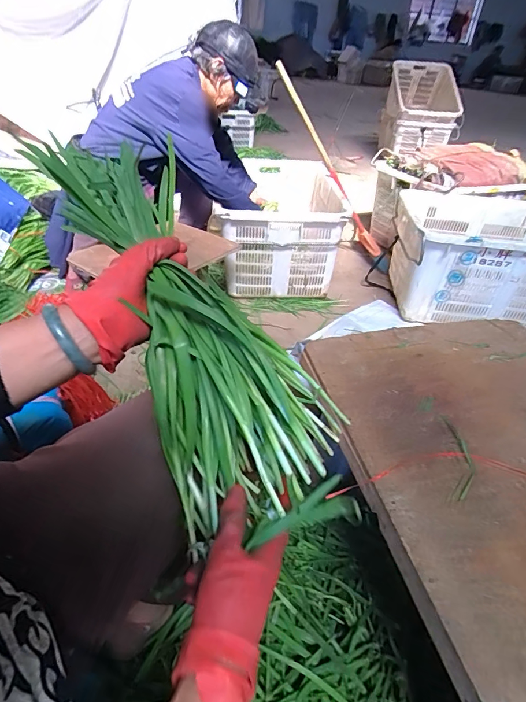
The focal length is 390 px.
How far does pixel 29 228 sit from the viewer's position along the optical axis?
152.7cm

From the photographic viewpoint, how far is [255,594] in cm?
30.5

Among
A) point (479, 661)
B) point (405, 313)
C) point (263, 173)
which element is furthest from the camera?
point (263, 173)

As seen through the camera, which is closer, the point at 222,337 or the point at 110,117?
the point at 222,337

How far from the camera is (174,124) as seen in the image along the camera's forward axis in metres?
1.186

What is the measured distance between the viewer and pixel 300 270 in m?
1.477

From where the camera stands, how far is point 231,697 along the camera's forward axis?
253mm

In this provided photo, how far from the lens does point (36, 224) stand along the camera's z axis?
1535 mm

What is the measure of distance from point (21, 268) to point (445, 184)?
1.629 metres

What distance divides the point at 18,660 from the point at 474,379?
684 millimetres

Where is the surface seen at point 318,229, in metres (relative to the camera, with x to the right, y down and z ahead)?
(0.186, -0.410, 1.325)

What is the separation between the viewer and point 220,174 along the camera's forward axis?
1.238 metres

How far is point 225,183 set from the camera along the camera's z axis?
49.98 inches

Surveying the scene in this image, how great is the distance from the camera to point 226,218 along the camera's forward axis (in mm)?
1282

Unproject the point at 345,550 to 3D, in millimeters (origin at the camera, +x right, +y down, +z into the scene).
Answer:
(159, 386, 760)

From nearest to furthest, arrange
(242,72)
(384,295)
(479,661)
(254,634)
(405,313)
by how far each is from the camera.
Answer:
(254,634)
(479,661)
(242,72)
(405,313)
(384,295)

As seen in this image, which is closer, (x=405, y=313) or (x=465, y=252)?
(x=465, y=252)

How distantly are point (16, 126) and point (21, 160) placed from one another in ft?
0.507

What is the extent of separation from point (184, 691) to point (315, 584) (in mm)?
451

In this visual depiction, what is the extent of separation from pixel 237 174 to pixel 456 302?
96.3 cm

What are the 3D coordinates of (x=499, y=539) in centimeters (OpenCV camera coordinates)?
(27.7, 22.1, 46.2)

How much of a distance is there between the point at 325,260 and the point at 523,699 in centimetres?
123.3

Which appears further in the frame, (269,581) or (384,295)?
(384,295)
